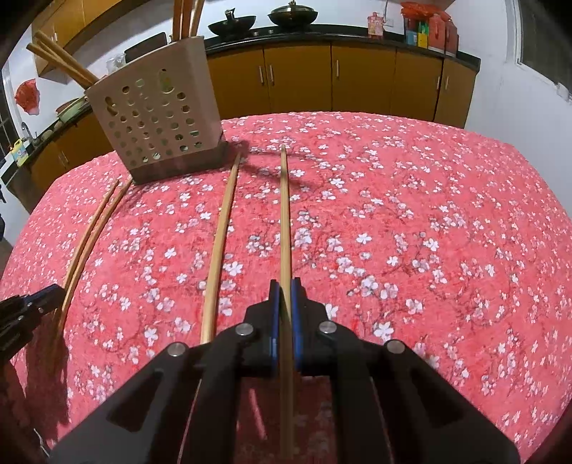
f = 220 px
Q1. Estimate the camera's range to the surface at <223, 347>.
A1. Approximately 6.8 cm.

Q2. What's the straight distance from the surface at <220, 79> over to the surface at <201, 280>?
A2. It's about 130.3 cm.

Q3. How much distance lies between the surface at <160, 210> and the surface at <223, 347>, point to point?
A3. It comes to 17.0 cm.

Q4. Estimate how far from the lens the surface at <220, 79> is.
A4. Depth: 100.3 cm.

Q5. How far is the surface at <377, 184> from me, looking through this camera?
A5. It's 18.8 cm away.

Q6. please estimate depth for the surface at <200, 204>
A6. It's about 18.9 cm away.

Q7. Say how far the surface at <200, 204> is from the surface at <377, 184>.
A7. ~16.4 cm

